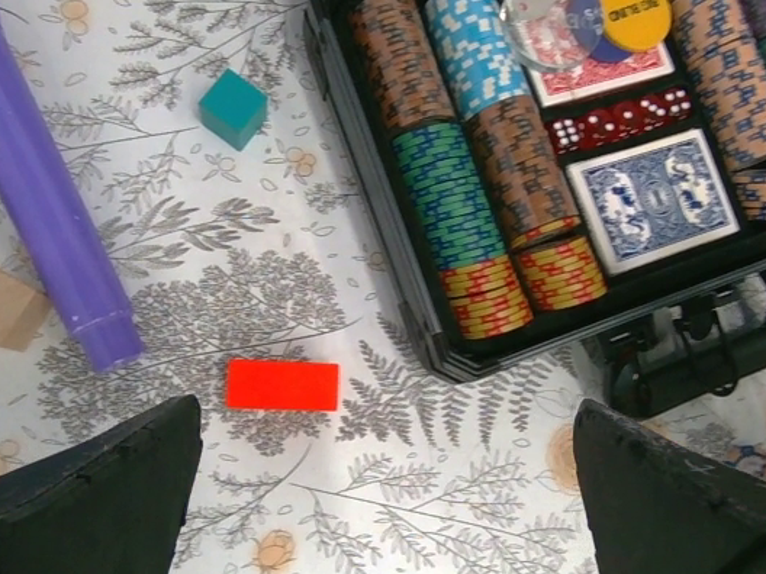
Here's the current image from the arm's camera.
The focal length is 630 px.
(1) depth of the teal block at pixel [232, 107]
Roughly is fine. Tell me briefly.
Solution: It's about 12 inches away.
(2) I want to know how far the yellow disc is from the camera. Roughly is fine. Tell me briefly.
Solution: It's roughly 14 inches from the lens.
(3) Seen from the camera, which is farther off, the blue-backed deck at pixel [655, 196] or the purple tube? Tell me briefly.
Solution: Probably the blue-backed deck.
(4) How distant is the red-backed deck at pixel [591, 76] from the yellow disc at pixel [634, 9]? Roughly is fine. Tell me briefly.
Solution: roughly 2 inches
(5) Check whether the teal block at pixel [232, 107] measures more than 3 inches from side to side.
Solution: no
